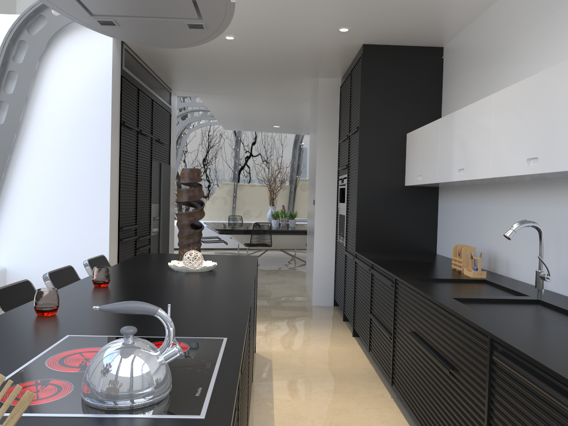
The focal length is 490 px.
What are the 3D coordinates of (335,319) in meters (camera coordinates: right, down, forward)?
(0.59, 1.22, 5.60)

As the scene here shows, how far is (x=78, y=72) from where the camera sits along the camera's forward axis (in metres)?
4.67

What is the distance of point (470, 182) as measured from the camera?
3.75 m

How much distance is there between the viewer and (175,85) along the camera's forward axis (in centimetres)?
685

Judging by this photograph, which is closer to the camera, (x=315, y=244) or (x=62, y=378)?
(x=62, y=378)

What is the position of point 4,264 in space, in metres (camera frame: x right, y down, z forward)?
(-2.68, 0.50, 4.72)

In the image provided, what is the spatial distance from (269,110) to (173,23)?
23.2 ft

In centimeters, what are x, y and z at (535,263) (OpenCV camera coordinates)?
(159, 32, 311)

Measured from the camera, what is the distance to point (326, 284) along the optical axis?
631 cm

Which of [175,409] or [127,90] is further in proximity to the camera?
[127,90]

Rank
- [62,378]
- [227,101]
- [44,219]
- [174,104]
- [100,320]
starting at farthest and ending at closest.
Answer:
[227,101] → [174,104] → [44,219] → [100,320] → [62,378]

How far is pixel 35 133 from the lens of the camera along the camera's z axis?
15.4ft

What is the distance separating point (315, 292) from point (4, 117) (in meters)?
3.96

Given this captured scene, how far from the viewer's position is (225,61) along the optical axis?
5.60 metres

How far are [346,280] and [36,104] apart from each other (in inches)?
141

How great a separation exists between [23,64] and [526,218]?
447 cm

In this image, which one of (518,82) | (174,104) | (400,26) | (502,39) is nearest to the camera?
(518,82)

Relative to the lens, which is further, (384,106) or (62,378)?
(384,106)

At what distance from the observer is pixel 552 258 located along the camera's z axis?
2.92 meters

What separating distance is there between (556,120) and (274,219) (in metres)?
8.21

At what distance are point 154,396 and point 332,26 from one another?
12.8ft

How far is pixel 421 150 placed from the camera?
14.3ft

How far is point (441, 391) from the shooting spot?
2.45 meters
